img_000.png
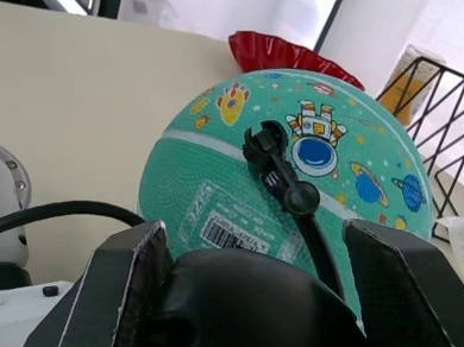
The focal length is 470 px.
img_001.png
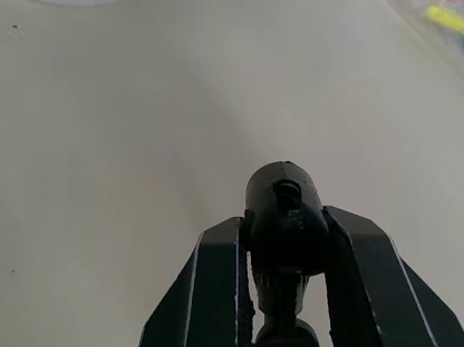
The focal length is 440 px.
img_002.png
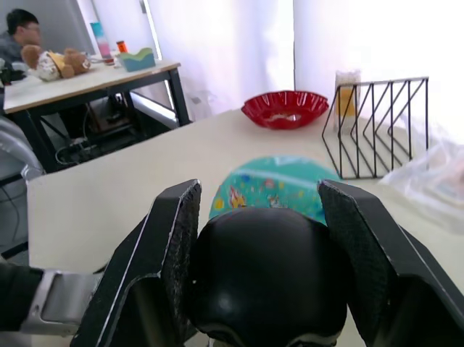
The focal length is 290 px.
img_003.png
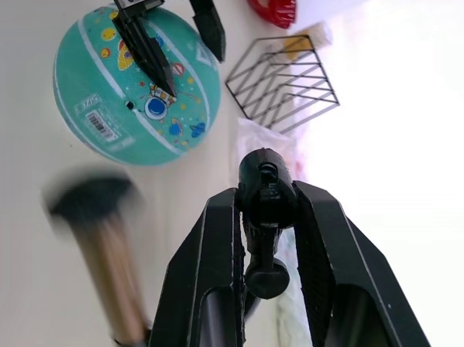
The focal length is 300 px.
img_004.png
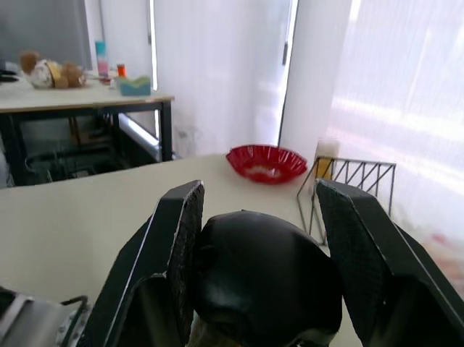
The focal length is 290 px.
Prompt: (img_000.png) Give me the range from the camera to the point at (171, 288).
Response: 8.0 cm

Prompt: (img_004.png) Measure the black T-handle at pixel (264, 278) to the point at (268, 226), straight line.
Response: 1.7 cm

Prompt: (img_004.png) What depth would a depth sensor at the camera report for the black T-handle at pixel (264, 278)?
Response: 6.9 cm

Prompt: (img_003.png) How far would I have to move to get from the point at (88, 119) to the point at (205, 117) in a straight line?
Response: 11.4 cm

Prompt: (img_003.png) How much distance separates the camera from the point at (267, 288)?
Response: 10.4 cm

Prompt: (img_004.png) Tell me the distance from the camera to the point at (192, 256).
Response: 7.9 cm

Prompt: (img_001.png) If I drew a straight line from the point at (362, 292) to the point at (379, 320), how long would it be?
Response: 0.7 cm

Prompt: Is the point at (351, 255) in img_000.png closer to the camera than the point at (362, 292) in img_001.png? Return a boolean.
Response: false

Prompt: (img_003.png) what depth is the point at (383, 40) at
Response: 75.3 cm

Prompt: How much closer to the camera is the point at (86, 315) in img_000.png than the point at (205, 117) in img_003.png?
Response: 26.3 cm

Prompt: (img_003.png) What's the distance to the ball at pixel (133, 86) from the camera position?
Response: 27.6 cm

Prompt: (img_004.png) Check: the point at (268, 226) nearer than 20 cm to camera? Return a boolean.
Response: true

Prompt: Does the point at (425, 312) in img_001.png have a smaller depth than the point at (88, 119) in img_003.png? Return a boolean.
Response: true

